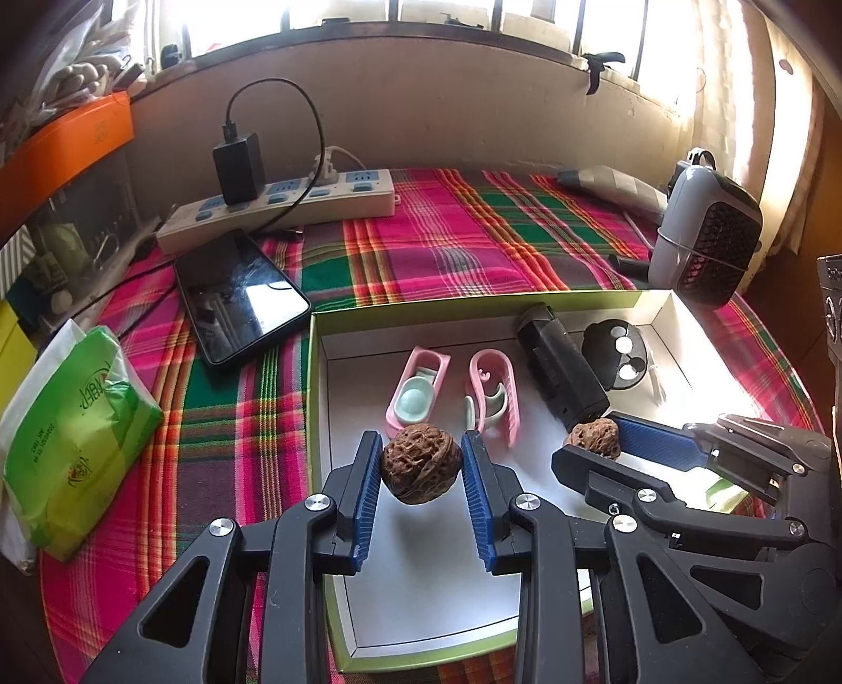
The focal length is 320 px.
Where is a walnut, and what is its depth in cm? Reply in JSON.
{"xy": [422, 461], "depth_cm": 10.5}
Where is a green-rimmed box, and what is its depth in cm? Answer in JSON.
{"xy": [422, 604], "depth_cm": 10.0}
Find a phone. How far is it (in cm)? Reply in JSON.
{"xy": [243, 307], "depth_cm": 18.8}
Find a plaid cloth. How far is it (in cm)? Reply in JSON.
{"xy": [226, 452], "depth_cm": 13.6}
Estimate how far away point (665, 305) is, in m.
0.188
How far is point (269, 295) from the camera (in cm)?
19.5
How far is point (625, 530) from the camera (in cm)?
6.1
